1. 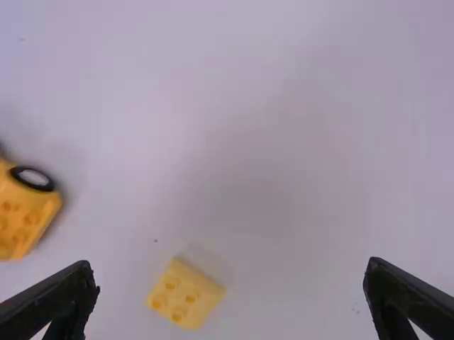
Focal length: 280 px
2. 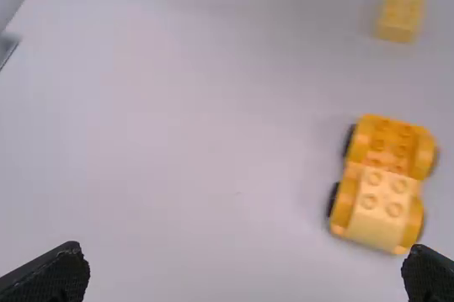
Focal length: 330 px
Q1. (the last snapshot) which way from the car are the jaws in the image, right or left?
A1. Left.

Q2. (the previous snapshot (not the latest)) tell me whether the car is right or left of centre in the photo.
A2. Left.

